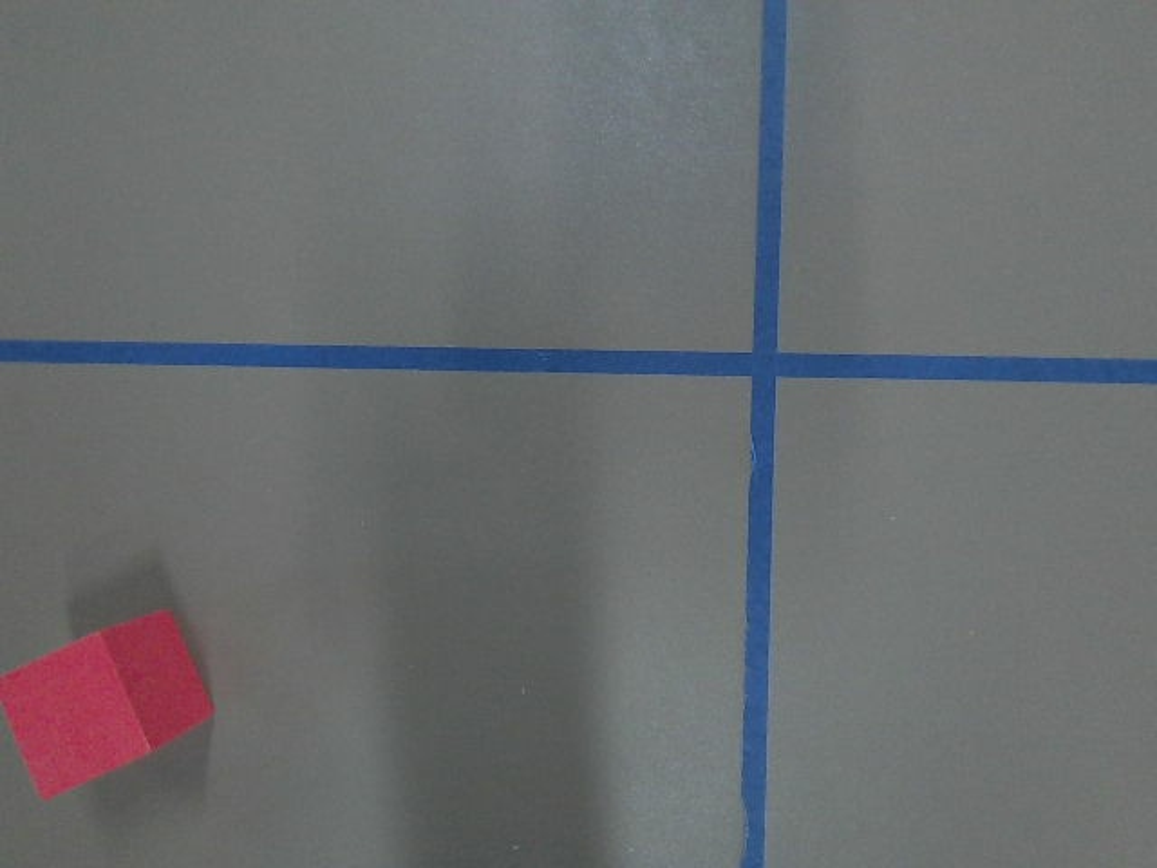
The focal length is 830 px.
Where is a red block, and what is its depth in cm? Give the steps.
Location: (98, 704)
Endpoints: (77, 640), (131, 760)
Span in pixels = sqrt((131 - 77)^2 + (760 - 640)^2) = 132 px
Actual span ≈ 5.0 cm
Depth = focal length * actual span / span in pixels = 830 * 5.0 / 132 = 31.4 cm
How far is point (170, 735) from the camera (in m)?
0.331
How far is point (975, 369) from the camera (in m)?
0.344
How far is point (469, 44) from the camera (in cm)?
36.2
